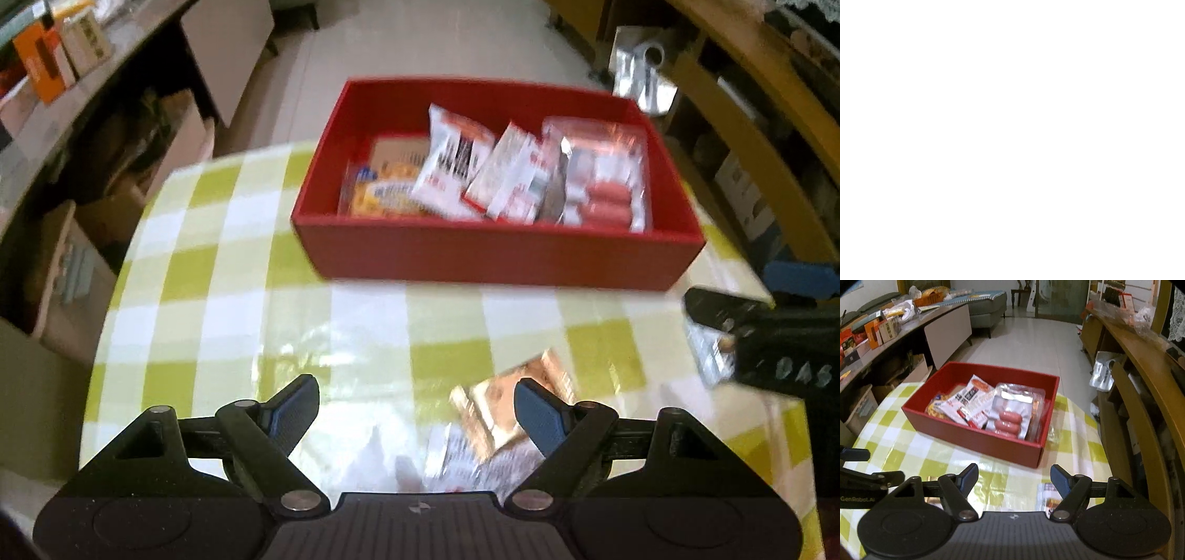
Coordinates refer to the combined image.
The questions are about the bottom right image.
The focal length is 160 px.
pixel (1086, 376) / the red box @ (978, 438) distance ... 911 millimetres
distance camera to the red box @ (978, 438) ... 242 millimetres
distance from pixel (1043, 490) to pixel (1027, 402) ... 144 millimetres
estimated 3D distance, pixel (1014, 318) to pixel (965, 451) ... 2199 millimetres
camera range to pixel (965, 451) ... 286 millimetres
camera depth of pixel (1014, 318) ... 1818 millimetres
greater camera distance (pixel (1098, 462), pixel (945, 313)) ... pixel (945, 313)
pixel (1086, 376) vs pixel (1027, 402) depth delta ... 642 millimetres
